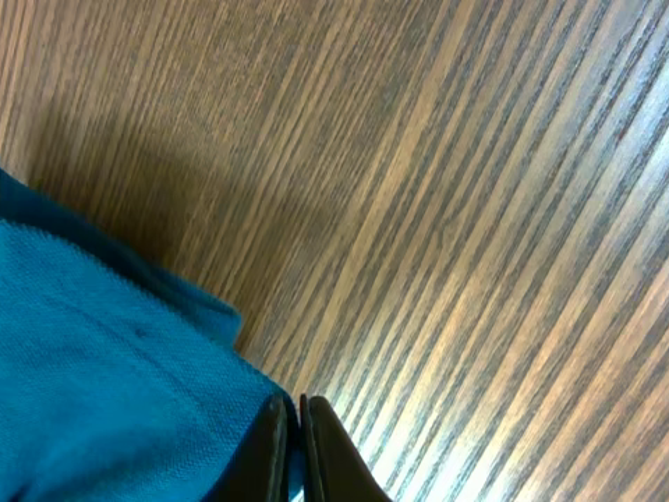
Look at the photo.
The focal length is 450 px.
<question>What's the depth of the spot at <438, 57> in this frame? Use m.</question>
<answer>Depth: 0.121 metres.</answer>
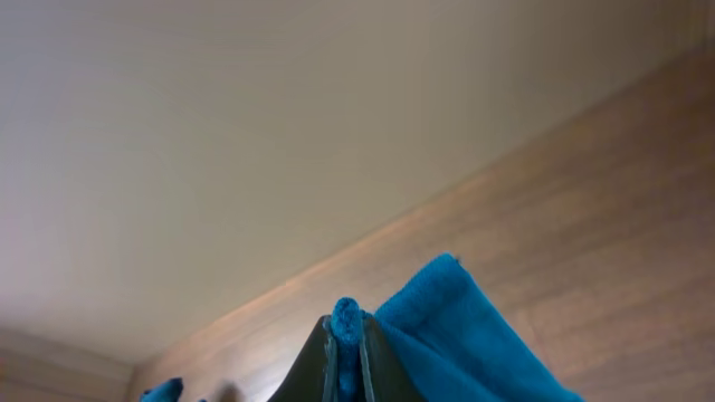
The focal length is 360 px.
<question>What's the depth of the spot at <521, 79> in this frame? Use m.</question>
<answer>Depth: 0.588 metres.</answer>
